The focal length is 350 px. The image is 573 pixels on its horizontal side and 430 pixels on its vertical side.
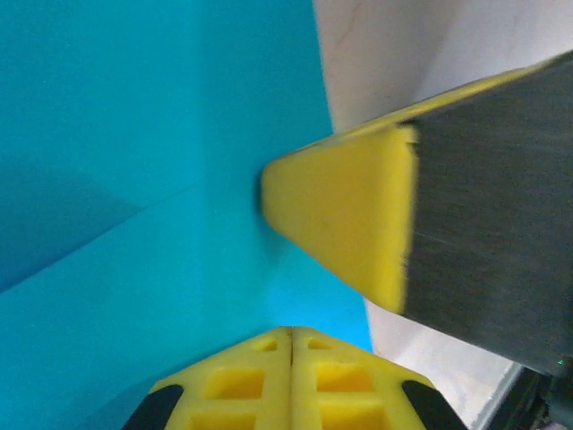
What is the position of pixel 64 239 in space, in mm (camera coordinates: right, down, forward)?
(-40, 5, 63)

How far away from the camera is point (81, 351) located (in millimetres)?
69

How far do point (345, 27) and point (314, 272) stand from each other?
7.1cm

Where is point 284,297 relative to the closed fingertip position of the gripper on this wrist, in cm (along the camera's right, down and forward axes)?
(-0.2, -1.1, 0.8)

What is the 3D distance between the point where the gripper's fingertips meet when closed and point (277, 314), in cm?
1.0

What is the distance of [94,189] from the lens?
0.06m

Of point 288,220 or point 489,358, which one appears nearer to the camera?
point 288,220

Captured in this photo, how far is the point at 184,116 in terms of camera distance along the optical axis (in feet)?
0.24

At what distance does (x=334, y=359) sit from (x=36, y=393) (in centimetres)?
5.8

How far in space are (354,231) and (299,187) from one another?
0.053ft

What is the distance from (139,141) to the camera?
0.222 ft

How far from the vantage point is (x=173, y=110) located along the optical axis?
71 mm

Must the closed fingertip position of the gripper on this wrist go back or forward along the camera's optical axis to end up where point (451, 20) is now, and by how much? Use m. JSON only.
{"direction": "forward", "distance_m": 0.033}

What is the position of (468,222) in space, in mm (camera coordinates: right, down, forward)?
(30, 1, 59)

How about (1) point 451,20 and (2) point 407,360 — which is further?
(2) point 407,360

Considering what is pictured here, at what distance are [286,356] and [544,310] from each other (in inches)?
1.91

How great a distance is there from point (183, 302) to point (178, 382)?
0.02m

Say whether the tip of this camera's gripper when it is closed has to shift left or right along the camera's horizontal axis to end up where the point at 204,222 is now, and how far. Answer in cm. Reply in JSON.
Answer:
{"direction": "left", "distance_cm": 2.0}

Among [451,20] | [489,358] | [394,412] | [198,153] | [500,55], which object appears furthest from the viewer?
[489,358]

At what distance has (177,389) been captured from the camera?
62 mm

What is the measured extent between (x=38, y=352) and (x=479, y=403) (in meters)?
0.27

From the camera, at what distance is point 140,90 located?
6.7cm

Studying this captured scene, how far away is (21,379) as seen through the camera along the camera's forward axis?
6.4 cm

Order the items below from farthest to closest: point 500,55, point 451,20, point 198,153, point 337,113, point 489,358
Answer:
point 489,358, point 500,55, point 451,20, point 337,113, point 198,153

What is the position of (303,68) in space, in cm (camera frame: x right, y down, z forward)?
(0.4, -3.7, 9.0)

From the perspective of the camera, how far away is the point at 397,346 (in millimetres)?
150
